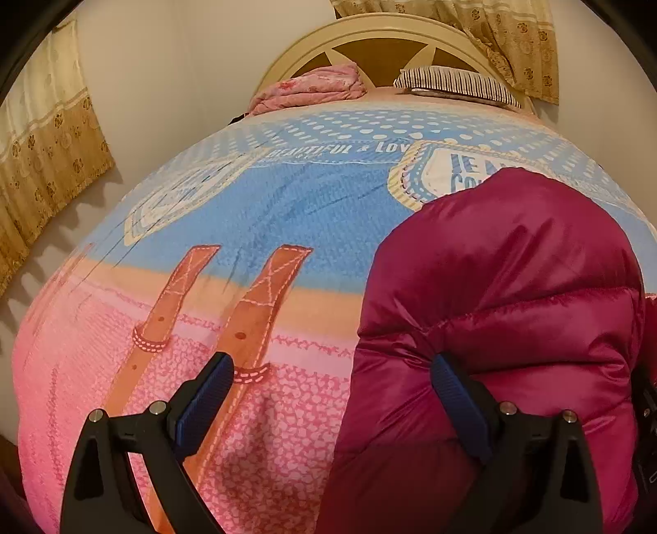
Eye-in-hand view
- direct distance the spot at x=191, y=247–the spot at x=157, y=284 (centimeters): 6.4
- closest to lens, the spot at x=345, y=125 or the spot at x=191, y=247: spot at x=191, y=247
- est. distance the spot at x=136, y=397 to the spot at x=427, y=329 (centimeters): 22.5
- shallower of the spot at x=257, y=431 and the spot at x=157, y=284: spot at x=257, y=431
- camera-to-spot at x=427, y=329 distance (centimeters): 11.3
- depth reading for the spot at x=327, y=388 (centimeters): 14.8
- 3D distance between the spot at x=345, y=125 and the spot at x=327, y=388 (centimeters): 62.0
